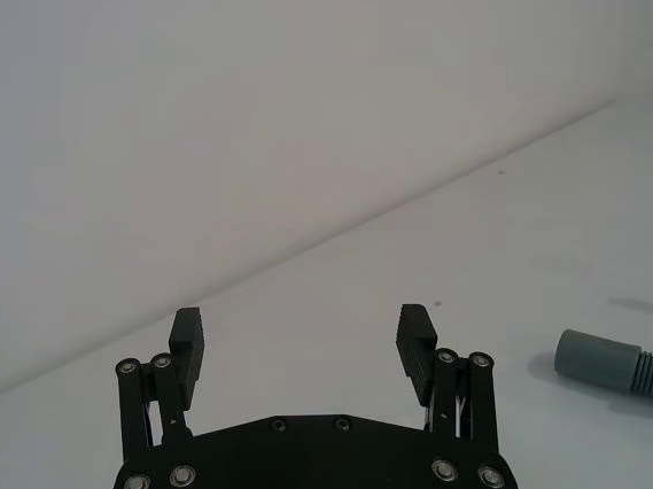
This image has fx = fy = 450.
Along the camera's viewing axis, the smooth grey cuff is twenty-four centimetres out.
